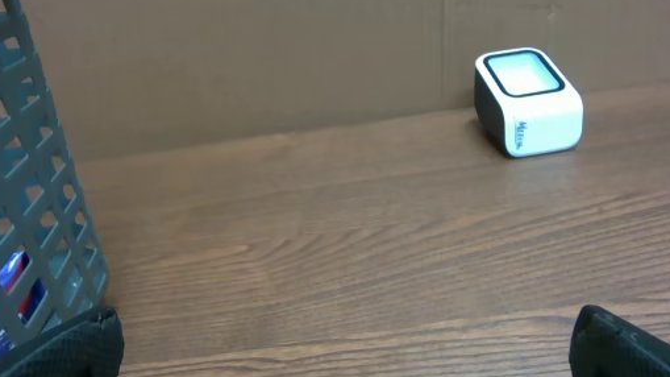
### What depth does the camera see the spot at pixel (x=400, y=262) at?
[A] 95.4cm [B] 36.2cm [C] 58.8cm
[B]

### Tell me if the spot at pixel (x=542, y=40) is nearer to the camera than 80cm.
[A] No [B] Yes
[B]

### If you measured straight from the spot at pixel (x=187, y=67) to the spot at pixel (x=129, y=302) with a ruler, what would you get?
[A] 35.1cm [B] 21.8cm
[A]

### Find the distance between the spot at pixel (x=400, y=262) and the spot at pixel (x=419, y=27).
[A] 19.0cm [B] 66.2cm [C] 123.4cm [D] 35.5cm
[D]

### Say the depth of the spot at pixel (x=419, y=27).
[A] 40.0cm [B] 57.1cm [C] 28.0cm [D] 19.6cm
[B]

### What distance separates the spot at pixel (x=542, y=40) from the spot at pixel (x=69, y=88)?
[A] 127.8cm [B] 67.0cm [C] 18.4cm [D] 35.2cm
[B]

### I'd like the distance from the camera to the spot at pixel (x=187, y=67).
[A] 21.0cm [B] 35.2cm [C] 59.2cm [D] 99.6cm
[C]

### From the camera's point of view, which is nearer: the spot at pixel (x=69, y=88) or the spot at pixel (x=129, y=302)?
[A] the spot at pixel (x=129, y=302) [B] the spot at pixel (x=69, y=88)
[A]

